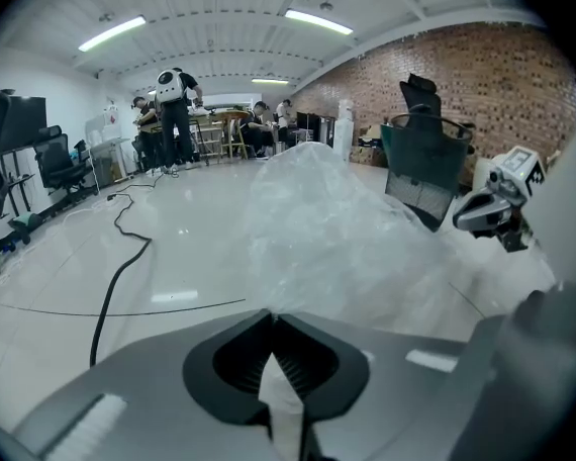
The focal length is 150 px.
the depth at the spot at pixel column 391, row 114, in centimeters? 208.7
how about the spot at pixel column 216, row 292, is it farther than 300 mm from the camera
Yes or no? no
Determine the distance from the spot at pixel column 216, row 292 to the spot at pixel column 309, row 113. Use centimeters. 508.4
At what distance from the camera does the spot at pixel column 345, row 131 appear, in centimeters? 280.7
